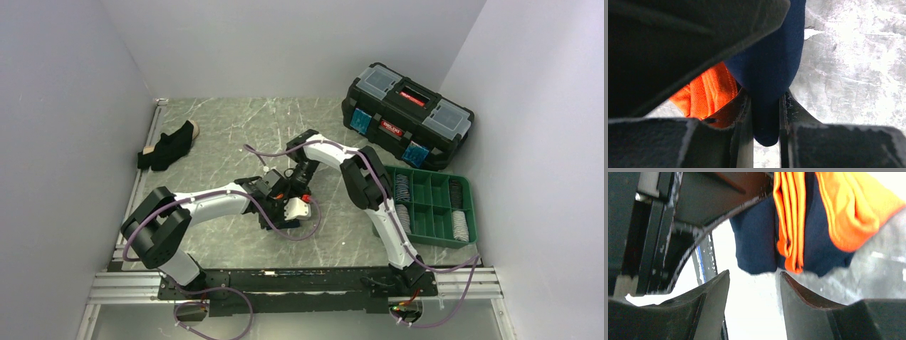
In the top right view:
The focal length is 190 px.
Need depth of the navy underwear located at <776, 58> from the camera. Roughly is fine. Roughly 10 cm.
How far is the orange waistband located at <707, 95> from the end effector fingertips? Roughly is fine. Roughly 5 cm.
